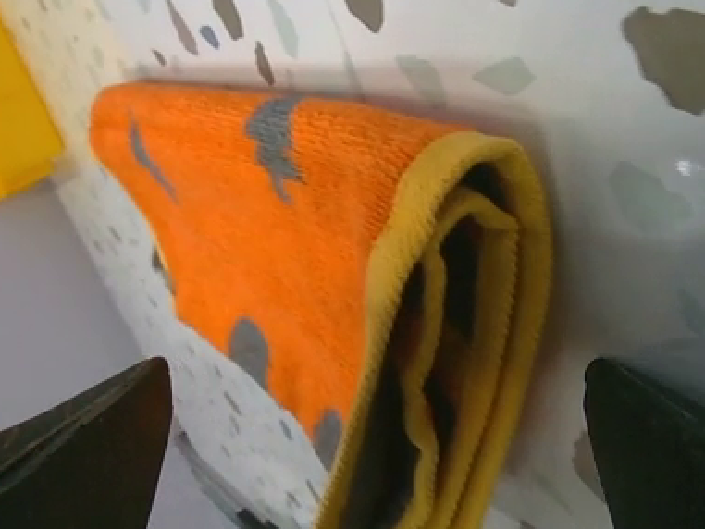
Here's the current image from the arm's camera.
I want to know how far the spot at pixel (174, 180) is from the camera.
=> ~26.6 centimetres.
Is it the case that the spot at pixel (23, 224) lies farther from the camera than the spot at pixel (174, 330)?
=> Yes.
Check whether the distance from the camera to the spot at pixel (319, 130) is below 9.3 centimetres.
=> No.
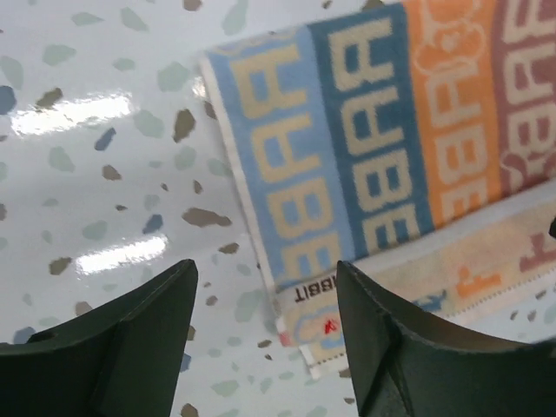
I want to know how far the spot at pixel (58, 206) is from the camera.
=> ~20.1 centimetres.
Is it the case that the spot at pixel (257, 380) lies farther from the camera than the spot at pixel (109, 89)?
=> Yes.
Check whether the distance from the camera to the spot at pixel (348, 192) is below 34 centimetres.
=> Yes.
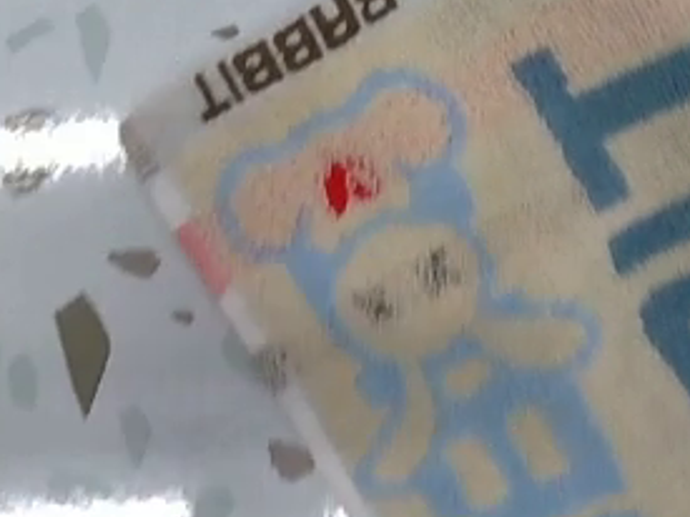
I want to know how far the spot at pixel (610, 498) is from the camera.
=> ~22.2 centimetres.
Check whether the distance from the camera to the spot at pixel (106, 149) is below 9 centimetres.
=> No.
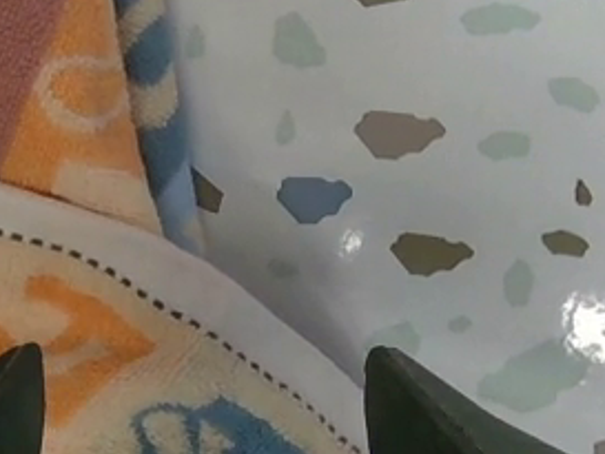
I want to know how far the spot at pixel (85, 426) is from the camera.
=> ~19.5 centimetres.
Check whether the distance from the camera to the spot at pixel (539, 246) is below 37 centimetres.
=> Yes.
